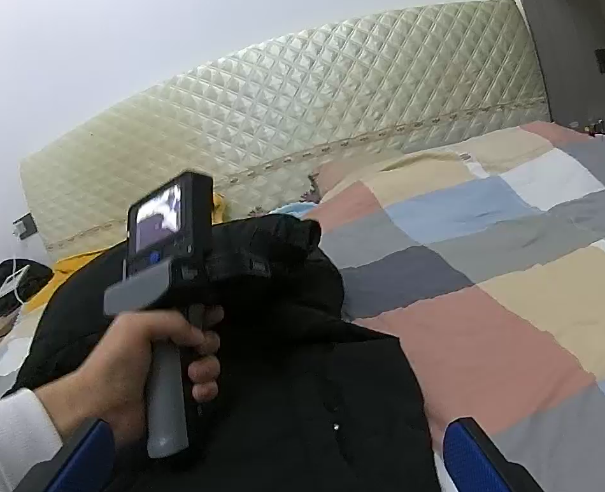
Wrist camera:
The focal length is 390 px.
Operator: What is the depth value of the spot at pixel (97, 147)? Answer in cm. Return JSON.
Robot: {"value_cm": 110.1}
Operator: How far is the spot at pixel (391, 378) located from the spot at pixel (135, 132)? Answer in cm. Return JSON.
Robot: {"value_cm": 107.4}
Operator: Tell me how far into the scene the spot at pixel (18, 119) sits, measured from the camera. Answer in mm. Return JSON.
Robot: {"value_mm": 1137}
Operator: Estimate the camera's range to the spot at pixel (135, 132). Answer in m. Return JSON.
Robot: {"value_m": 1.087}
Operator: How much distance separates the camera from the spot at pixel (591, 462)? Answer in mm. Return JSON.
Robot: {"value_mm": 199}
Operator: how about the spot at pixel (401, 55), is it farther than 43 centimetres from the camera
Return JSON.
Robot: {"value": true}
